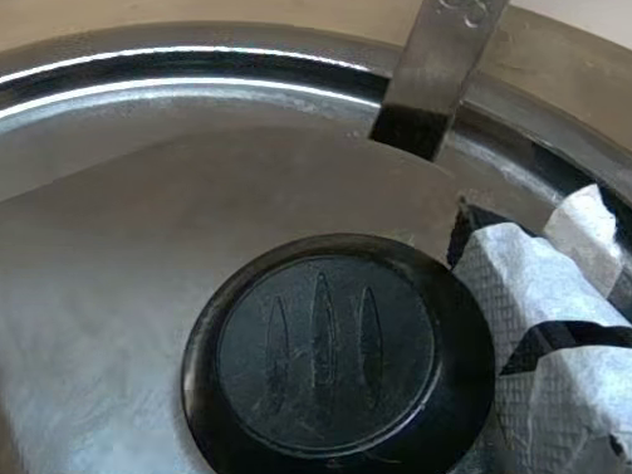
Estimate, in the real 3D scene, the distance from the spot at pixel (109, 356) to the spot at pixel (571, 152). 7.9 cm
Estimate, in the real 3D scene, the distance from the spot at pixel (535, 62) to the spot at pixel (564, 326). 7.0 cm
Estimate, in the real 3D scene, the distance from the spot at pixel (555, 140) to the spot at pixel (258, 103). 5.2 cm
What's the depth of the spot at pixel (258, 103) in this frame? 15.6 cm
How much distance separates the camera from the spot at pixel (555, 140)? 14.1 cm
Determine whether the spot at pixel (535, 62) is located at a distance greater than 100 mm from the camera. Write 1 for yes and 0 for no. 1
